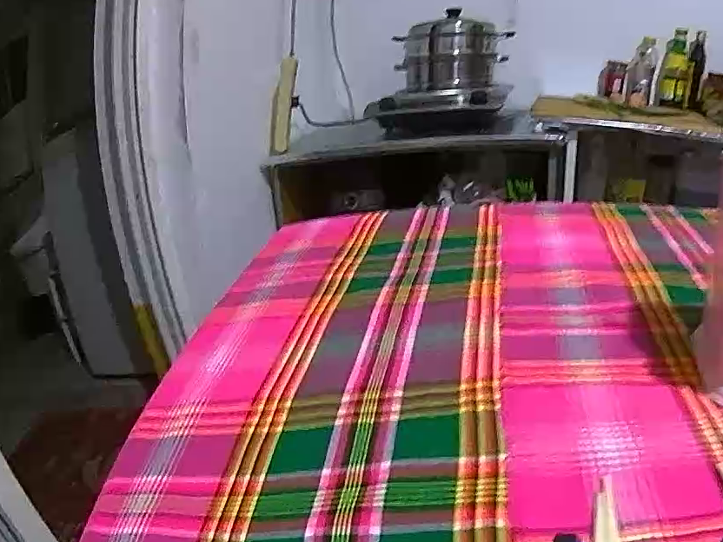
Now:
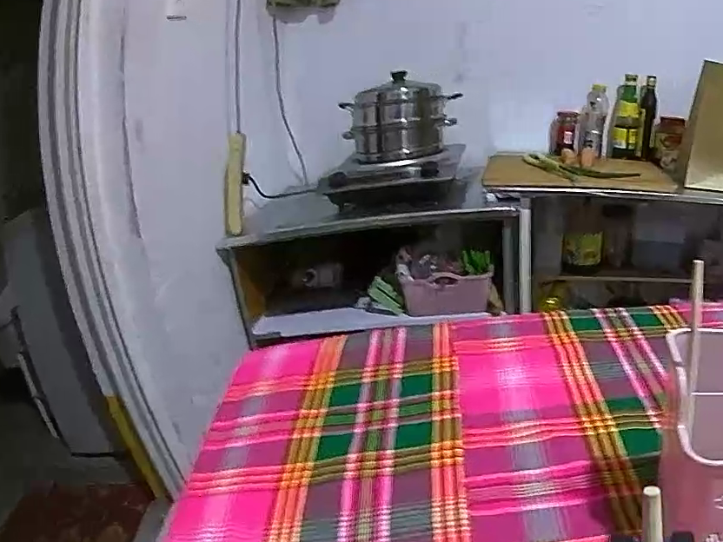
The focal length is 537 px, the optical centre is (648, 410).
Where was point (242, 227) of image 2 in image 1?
[288, 147]
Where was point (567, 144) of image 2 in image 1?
[616, 91]
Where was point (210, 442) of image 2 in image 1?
[238, 286]
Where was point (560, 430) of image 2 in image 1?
[603, 279]
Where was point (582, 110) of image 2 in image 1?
[632, 61]
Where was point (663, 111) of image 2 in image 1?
[711, 68]
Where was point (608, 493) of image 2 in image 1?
[650, 328]
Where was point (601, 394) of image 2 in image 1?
[646, 258]
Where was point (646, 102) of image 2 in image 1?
[695, 56]
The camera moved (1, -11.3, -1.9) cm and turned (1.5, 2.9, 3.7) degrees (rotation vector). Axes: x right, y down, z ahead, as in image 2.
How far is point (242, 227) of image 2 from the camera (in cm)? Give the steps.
In image 1: (288, 147)
Lens distortion: too large to triangulate
Depth by eye ≈ 93.5 cm
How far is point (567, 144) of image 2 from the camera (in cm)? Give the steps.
In image 1: (616, 91)
Lens distortion: too large to triangulate
Depth by eye ≈ 140.2 cm
